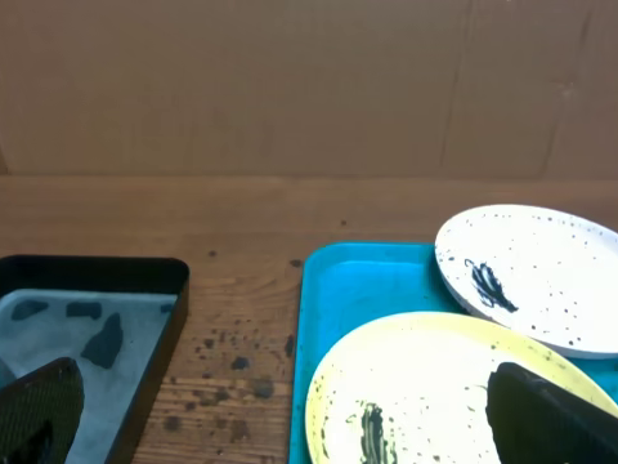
- Is it the case that point (510, 93) lies farther from the camera than the white plate at (568, 276)?
- Yes
- Find which of point (156, 205) and point (354, 384) lies farther from the camera. Answer in a sentence.
- Of point (156, 205) and point (354, 384), the more distant from the viewpoint is point (156, 205).
- How far from the camera would you say the yellow-green plate at (439, 388) is? Answer in a sentence.
- The distance from the camera to the yellow-green plate at (439, 388) comes out to 285 millimetres.
- How far is point (92, 84) from me, looking through this camera? Tell me briefly.
- The z-distance from the camera to point (92, 84) is 562 millimetres.
- How far apart, point to point, are the white plate at (568, 276) and point (92, 84)? Answer in a sentence.
- Taking depth into account, the white plate at (568, 276) and point (92, 84) are 611 millimetres apart.
- Can you tell me whether point (238, 410) or point (437, 76) is closer to the camera? Answer in a sentence.
- Looking at point (238, 410) and point (437, 76), what sits nearer the lens is point (238, 410).
